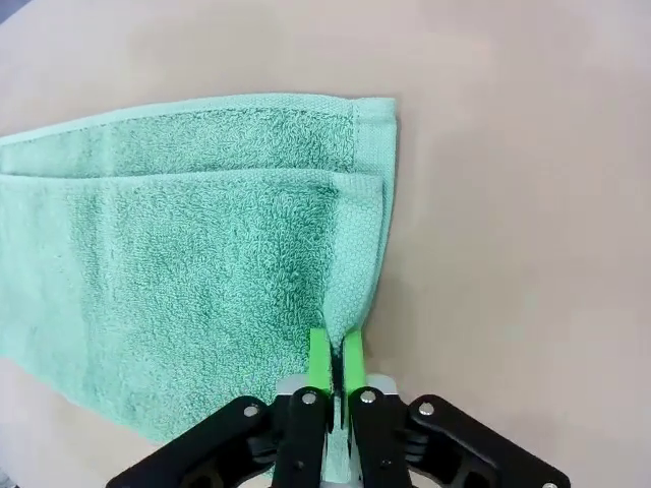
If I'm looking through this camera, how far away is the spot at (161, 283)? Give it in millimeters. Just the number.
Answer:
162
How far from the camera would you say the spot at (175, 75) is? Give it in millimeters. Just the number.
Answer:
161
which of the spot at (312, 427) and the spot at (417, 364) does the camera see from farther away
Answer:
spot at (417, 364)
Tell me how far it is between the spot at (90, 311) and the spot at (544, 146). Give it in millimeters. Just the number.
Answer:
241
Between the spot at (544, 146) and the spot at (90, 311), which is at greater depth?
Answer:
spot at (90, 311)
Depth reading at the spot at (248, 21)? Give it in millimeters. Just the number.
Answer:
148
Distance, the spot at (312, 427) to the spot at (175, 75)? Give it in millimeters. Just the number.
Answer:
169
